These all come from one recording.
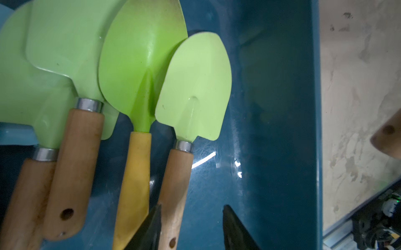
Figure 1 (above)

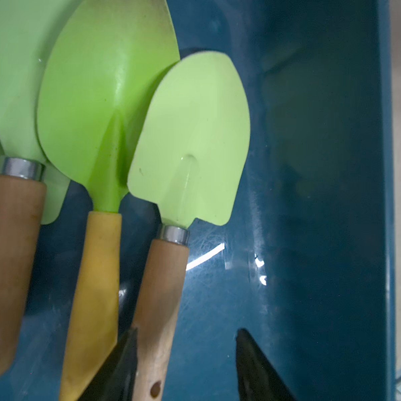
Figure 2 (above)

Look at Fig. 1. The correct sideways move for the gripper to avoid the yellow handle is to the right.
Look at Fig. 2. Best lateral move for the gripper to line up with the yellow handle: left.
